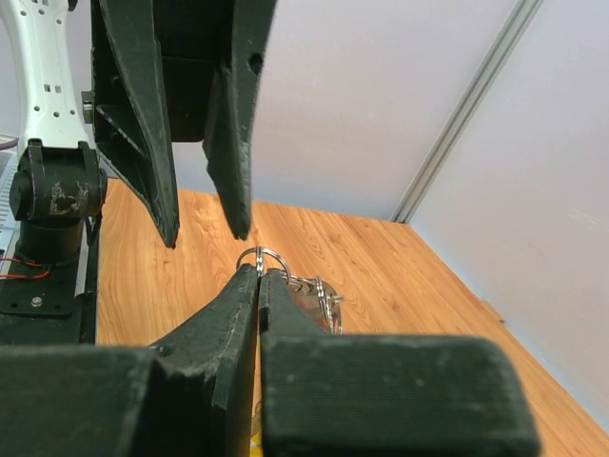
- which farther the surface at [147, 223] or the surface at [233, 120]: the surface at [147, 223]
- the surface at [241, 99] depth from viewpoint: 18.1 cm
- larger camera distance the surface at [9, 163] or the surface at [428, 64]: the surface at [428, 64]
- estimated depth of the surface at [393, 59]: 81.6 cm
